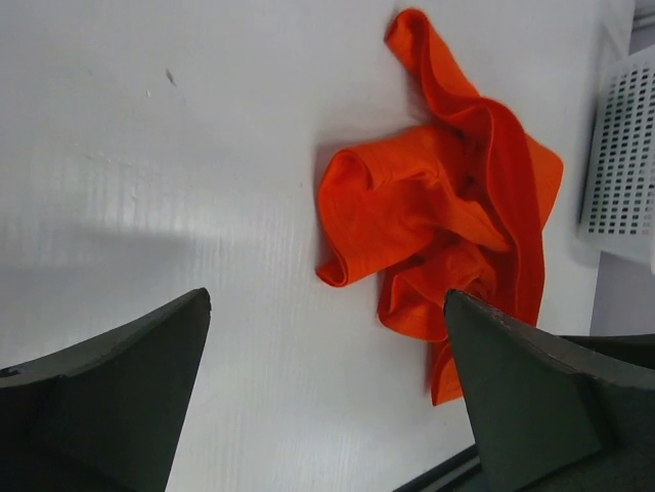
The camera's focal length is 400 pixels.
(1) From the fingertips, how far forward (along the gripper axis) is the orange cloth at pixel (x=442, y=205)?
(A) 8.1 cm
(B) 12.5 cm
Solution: (B)
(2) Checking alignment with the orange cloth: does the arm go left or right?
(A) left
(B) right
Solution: (B)
